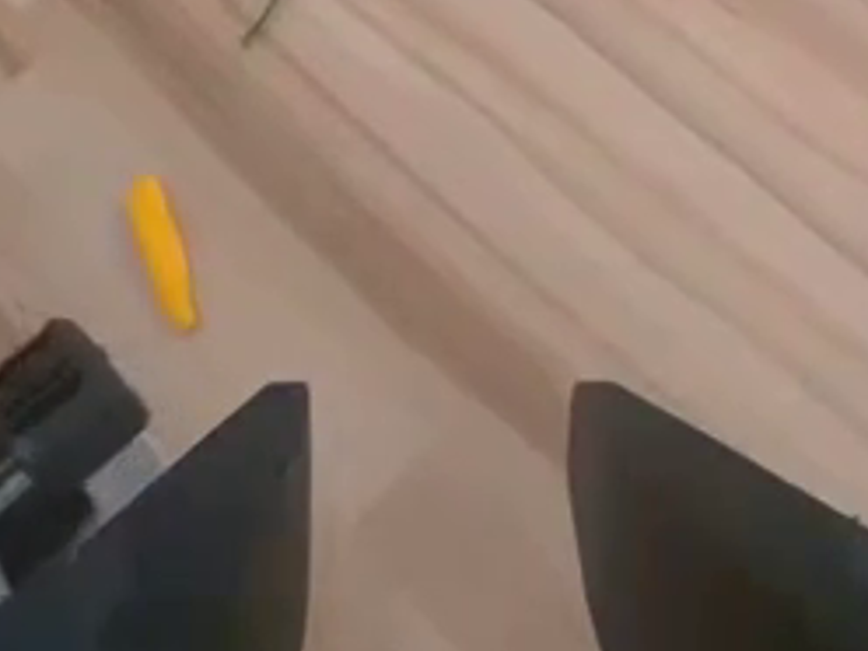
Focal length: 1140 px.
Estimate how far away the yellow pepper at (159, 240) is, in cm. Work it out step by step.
Real size ≈ 6.6 cm
Endpoints: (138, 181), (191, 329)
Size in pixels = √((191 - 138)² + (329 - 181)²) = 157 px
Distance = focal length × real size / size in pixels = 1140 × 6.6 / 157 = 47.9 cm
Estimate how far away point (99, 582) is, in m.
0.066
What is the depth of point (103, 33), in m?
0.507
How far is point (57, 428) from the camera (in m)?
0.277
